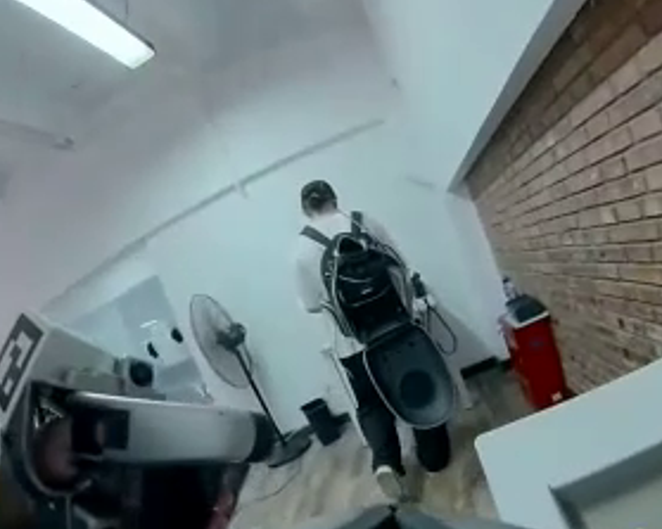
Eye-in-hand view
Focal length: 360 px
From the camera's point of view, is pixel (x=136, y=22) or pixel (x=174, y=276) farther away? pixel (x=174, y=276)
More than 100 cm between the camera and pixel (x=164, y=273)? yes
Please compare pixel (x=153, y=188) and pixel (x=456, y=236) and say which is nearer to the camera. pixel (x=456, y=236)
